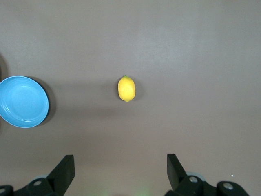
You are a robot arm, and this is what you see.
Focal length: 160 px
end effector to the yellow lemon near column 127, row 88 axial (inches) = 15.0
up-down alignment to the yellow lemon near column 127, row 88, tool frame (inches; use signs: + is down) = -1.9
